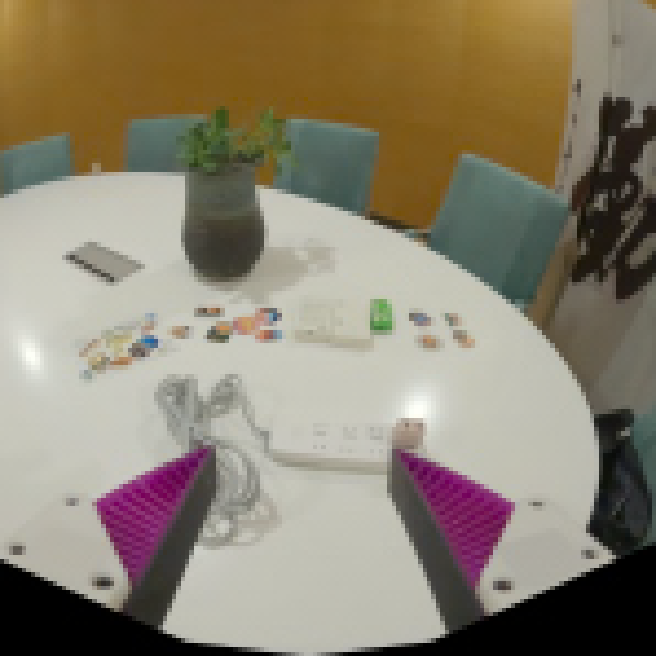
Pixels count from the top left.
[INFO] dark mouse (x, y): No dark mouse in this image.
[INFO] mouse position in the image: No mouse visible.
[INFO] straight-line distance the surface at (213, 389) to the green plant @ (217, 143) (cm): 47.8
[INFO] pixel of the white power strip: (336, 442)
